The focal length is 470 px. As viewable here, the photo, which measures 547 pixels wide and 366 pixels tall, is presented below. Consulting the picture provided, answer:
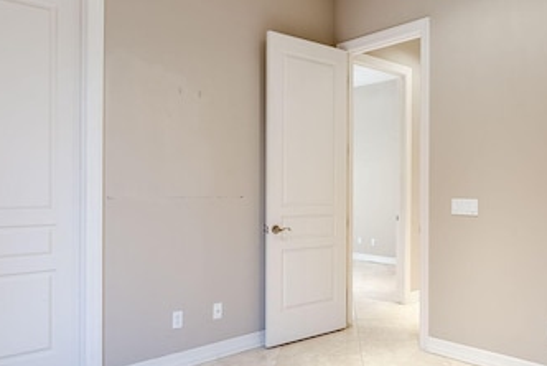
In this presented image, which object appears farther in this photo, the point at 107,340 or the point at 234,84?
the point at 234,84

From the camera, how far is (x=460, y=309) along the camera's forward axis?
3.18 metres

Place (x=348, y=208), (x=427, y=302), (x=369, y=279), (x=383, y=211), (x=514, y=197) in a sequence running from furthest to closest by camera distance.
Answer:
(x=383, y=211)
(x=369, y=279)
(x=348, y=208)
(x=427, y=302)
(x=514, y=197)

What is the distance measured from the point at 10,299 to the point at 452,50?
3133 mm

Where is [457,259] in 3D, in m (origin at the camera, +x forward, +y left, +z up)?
(3.20, -1.31, -0.55)

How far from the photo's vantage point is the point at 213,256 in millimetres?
3470

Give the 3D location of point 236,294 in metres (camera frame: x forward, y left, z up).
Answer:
(3.59, 0.25, -0.83)

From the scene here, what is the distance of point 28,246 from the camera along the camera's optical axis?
2.87 meters

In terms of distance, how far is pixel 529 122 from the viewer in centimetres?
279

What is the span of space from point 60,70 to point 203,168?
1.02 meters

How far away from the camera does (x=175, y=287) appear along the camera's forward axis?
3.30 metres

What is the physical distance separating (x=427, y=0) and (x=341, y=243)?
2.04 m

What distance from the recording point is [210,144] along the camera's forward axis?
3453 mm

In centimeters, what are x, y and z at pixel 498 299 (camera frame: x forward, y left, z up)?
(295, -150, -77)

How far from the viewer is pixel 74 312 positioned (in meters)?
3.00

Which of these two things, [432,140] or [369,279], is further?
[369,279]

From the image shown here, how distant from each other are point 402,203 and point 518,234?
1.90 meters

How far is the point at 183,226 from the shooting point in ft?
10.9

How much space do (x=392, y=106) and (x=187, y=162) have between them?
4846 millimetres

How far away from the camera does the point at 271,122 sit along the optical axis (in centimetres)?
360

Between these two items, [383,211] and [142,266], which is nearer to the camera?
[142,266]

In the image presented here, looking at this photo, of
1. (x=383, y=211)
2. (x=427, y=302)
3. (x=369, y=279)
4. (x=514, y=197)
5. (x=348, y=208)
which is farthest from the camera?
(x=383, y=211)

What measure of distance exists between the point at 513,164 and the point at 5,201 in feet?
9.75
